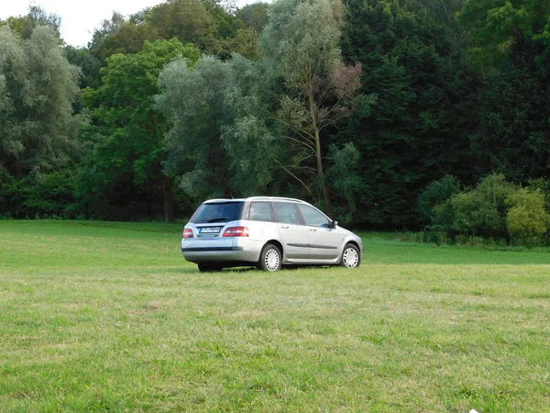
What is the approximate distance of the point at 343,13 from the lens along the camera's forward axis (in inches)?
1924

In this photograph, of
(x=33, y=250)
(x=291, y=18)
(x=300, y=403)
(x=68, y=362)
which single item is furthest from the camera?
(x=291, y=18)

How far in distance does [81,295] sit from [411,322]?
5.08m

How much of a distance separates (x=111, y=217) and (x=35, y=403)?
2532 inches

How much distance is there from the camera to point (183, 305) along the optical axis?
993 centimetres

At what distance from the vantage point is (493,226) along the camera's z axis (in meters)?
37.8

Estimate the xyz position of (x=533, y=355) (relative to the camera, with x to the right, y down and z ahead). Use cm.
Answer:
(226, 130, 655)

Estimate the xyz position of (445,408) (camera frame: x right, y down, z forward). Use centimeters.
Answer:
(119, 140, 520)

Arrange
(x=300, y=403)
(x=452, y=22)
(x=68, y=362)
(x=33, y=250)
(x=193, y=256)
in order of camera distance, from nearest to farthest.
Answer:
(x=300, y=403) → (x=68, y=362) → (x=193, y=256) → (x=33, y=250) → (x=452, y=22)

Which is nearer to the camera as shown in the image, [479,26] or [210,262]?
[210,262]

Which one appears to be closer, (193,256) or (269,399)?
(269,399)

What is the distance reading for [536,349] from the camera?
6.80m

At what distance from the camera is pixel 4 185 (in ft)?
216

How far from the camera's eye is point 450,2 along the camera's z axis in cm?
6262

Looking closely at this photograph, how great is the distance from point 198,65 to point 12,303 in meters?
44.0

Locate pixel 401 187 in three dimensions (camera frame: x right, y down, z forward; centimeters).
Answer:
(864, -128, 5097)

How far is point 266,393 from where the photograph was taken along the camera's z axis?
18.3ft

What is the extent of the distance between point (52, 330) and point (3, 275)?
347 inches

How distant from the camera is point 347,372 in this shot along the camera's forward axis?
19.9ft

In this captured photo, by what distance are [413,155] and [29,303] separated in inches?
1710

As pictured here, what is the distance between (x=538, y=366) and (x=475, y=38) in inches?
1776

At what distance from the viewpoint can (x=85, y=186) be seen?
6394cm

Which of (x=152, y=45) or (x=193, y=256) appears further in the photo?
(x=152, y=45)
